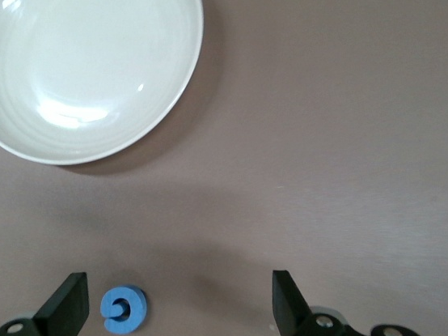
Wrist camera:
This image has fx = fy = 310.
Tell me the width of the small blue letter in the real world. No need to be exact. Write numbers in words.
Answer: Three centimetres.
